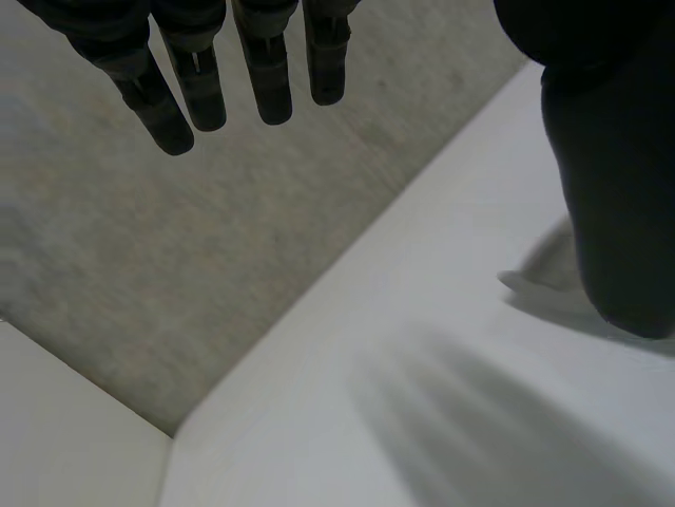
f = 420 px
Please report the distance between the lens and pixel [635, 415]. 208mm
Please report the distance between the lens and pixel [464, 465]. 256mm
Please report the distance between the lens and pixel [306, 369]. 506mm
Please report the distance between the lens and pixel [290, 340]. 609mm
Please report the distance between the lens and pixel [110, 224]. 619mm
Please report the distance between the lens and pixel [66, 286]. 616mm
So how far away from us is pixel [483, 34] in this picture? 728mm
